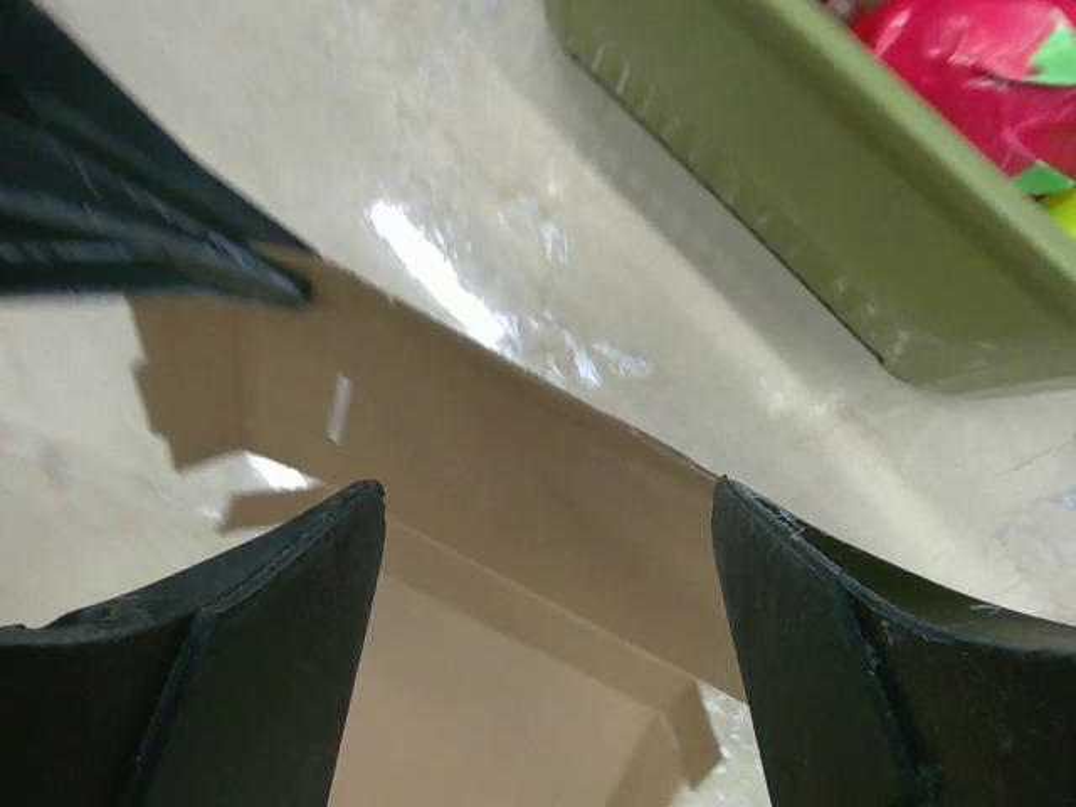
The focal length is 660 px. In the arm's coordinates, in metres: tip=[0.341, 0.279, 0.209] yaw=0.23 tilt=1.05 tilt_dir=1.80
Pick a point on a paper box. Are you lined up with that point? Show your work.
Paper box: at (505, 454)
Where the gripper would land if lowered vertically: (543, 505)
Error right in the picture ≈ -0.013 m
Error up in the picture ≈ 0.016 m
Picture right, in the arm's axes = (cos(yaw), sin(yaw)) = (cos(0.23), sin(0.23)) = (0.974, 0.228)
Picture up, in the arm's axes = (-sin(yaw), cos(yaw)) = (-0.228, 0.974)
Move = error right × picture right + error up × picture up = -0.013 × (0.974, 0.228) + 0.016 × (-0.228, 0.974) = (-0.016, 0.013) m
Goal = tip + move = (0.341, 0.279) + (-0.016, 0.013) = (0.325, 0.292) m
Distance to move = √((-0.016)² + 0.013²) = 0.021 m
Lined up (within 0.02 m)? 0.021 ≥ 0.02, so no
